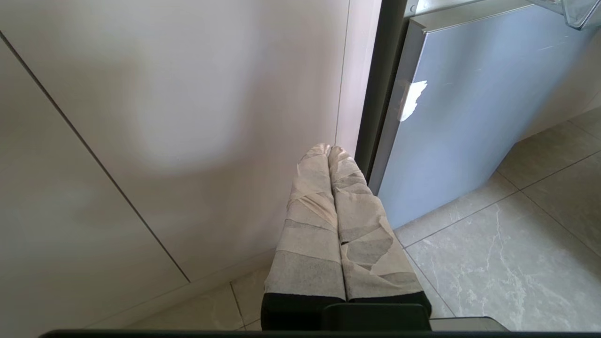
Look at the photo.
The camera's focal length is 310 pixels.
How far off is the spot at pixel <441, 29> from whoever took this picture in cm? A rough figure will do. Number only.
53
Check which of the spot at pixel <522, 180> and the spot at pixel <165, 299> is farther from the camera.
spot at pixel <522, 180>
Which sits closer to the camera, the spot at pixel <582, 207> or the spot at pixel <484, 47>, in this frame?
spot at pixel <484, 47>
So which is further, the spot at pixel <588, 128> or the spot at pixel <467, 17>?
spot at pixel <588, 128>
Give me the direct distance from the spot at pixel <484, 47> to the spot at pixel <522, 180>. (in cm) A rough figure will do. Number only.
93
Estimate, in the real 3D scene, the distance from the spot at pixel <582, 207> to the spot at pixel <441, 29>. (in cm) A rough figure will do. Number only.
116
